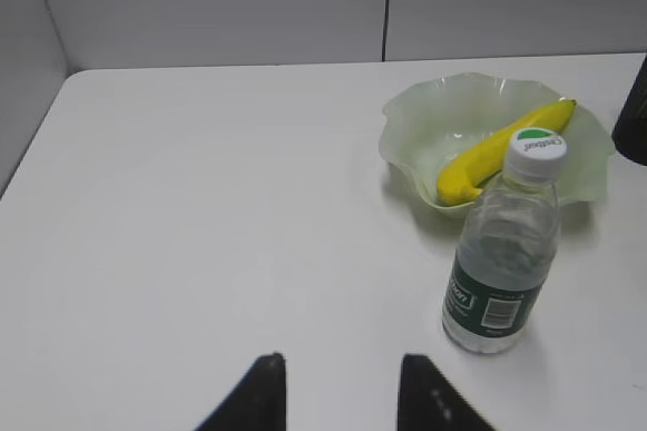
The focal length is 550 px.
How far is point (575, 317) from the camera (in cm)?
42.2
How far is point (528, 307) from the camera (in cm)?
36.4
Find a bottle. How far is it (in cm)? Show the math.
Location: (510, 233)
Edge pixels: (465, 223), (552, 257)
Apparent size = sqrt((552 - 465)^2 + (257 - 223)^2) = 93 px
Real size: about 5.5 cm
Depth = focal length * real size / apparent size = 550 * 5.5 / 93 = 32.5 cm
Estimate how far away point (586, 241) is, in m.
0.479
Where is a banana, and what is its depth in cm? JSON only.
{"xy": [460, 177], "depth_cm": 47.1}
